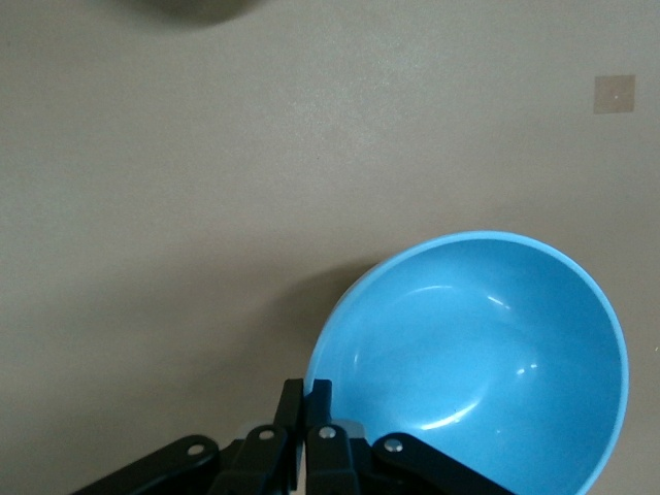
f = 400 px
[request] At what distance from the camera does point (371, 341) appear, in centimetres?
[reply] 18.5 cm
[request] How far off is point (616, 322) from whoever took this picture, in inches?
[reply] 6.4 in
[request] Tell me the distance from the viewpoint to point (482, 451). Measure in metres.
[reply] 0.183 m
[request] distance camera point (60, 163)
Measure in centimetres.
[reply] 22.5 cm
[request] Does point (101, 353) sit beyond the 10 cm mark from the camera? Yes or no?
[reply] yes
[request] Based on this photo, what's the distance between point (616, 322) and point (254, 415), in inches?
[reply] 8.3 in
